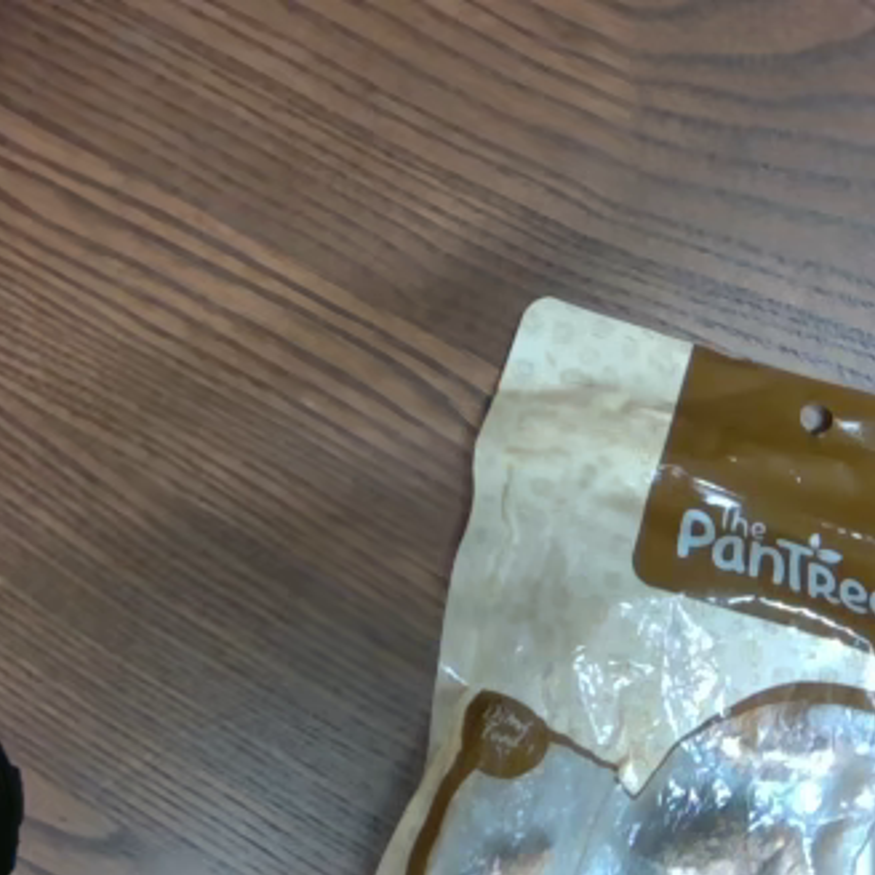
left/right distance from the fingertips to the tan snack bag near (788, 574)
[A] 0.08 m to the left [B] 0.08 m to the right
B
How far must the end effector move forward until its tips are level with the tan snack bag?
[A] 0.24 m [B] 0.10 m [C] 0.15 m [D] 0.06 m
B
